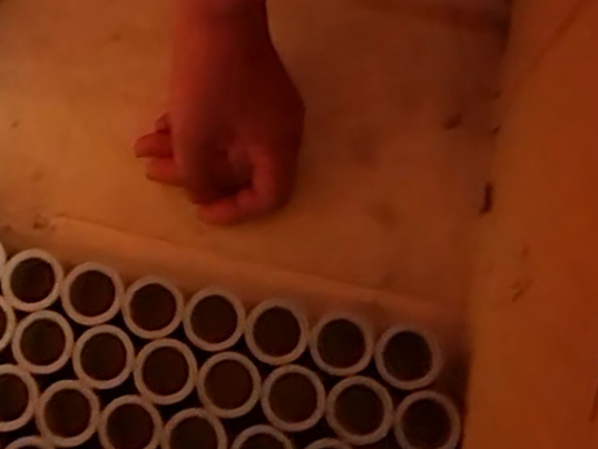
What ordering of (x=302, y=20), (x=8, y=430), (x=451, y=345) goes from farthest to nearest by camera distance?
(x=302, y=20) > (x=451, y=345) > (x=8, y=430)

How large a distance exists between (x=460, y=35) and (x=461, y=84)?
0.032 metres

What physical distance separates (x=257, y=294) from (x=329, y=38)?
0.525 ft

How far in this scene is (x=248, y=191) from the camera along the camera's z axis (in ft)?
1.426

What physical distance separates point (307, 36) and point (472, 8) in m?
0.097

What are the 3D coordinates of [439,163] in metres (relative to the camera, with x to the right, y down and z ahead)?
(0.078, -0.035, 0.459)

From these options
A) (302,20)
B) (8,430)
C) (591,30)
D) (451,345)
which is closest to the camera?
(591,30)

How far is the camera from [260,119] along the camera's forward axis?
39.6cm

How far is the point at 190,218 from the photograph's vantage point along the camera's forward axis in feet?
1.487

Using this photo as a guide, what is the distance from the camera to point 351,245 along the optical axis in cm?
45.8

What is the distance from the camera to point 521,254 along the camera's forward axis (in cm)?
36.3

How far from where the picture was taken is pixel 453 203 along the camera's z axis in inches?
17.92

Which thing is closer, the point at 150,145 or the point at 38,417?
the point at 38,417

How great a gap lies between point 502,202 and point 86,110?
9.37 inches

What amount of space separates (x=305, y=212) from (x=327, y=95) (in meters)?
0.072

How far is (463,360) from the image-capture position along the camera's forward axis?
433 millimetres

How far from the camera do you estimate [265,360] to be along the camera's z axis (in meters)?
0.409

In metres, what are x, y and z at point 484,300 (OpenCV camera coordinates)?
(0.091, 0.037, 0.414)

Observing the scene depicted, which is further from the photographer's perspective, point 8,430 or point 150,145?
point 150,145

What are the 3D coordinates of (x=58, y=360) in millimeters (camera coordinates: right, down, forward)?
(-122, 69, 406)

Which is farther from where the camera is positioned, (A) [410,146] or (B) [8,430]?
(A) [410,146]

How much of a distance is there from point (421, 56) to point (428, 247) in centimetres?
11.2

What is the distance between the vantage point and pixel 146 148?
0.449m
